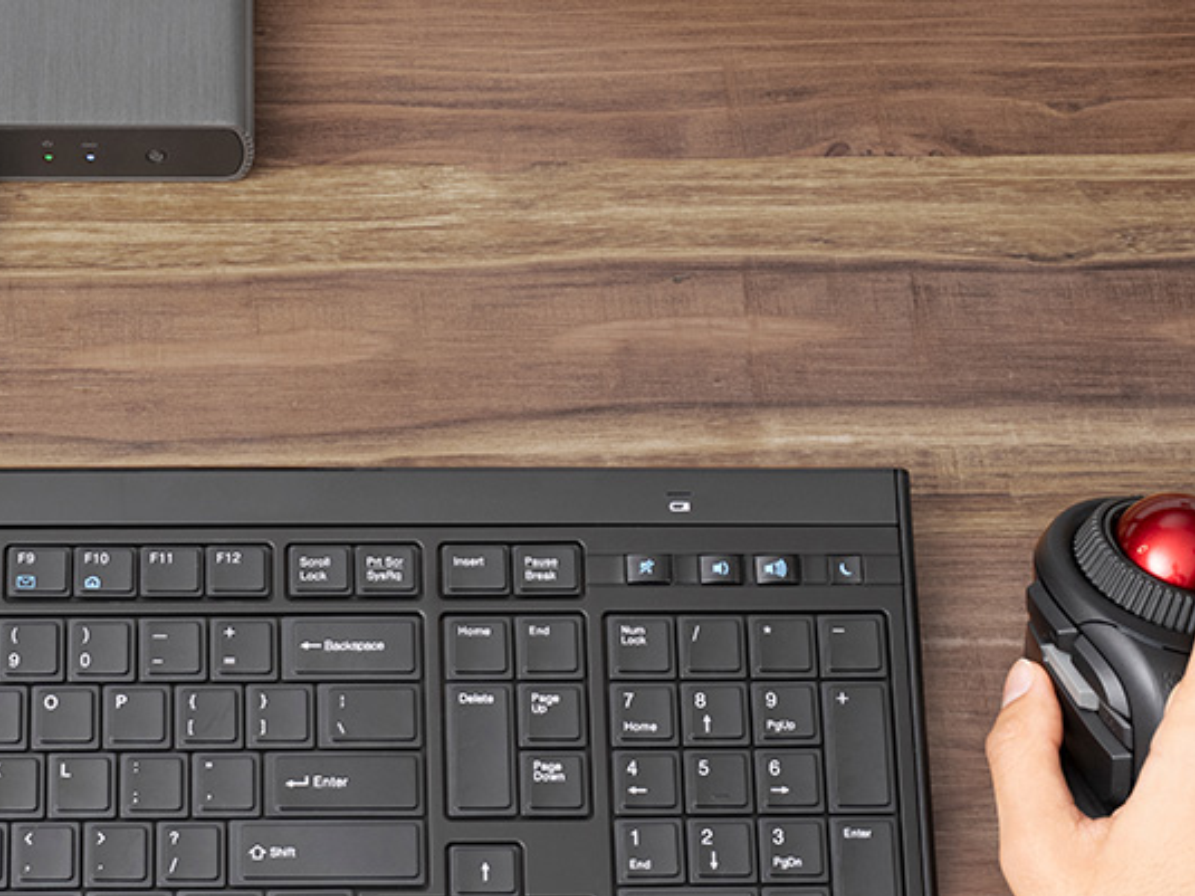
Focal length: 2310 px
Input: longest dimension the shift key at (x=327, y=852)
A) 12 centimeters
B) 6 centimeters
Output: B
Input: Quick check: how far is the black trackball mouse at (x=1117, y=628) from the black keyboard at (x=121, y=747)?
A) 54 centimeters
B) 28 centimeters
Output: B
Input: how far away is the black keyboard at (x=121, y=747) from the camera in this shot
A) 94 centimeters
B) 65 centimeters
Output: B
